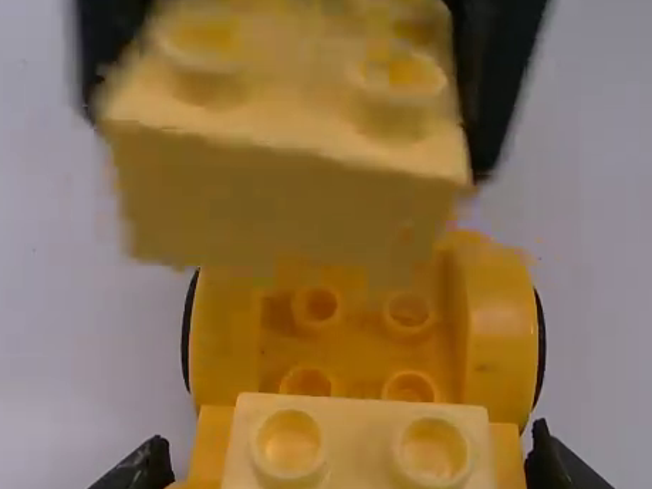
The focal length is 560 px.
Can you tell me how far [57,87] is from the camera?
0.184 meters

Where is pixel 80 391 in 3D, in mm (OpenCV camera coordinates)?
(-51, 30, 114)

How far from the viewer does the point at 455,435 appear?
65 mm

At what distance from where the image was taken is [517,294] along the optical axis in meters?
0.088

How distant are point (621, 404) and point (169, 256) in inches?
3.87

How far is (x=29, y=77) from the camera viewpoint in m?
0.188

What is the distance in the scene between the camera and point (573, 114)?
6.93 inches

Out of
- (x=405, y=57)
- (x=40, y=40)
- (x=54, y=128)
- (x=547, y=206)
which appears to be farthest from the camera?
(x=40, y=40)

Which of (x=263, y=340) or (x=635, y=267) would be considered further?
(x=635, y=267)

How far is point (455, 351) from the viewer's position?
0.090 meters

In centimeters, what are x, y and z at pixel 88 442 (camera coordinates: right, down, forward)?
(-4.6, 3.9, 10.7)

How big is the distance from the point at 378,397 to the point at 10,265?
100 millimetres

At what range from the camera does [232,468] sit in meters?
0.064

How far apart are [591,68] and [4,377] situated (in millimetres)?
199

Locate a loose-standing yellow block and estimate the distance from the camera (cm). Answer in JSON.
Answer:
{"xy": [280, 196], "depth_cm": 5.5}

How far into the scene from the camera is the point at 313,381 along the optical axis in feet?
0.289

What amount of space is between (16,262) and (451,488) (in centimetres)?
11.9

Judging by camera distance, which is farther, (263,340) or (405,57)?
(263,340)
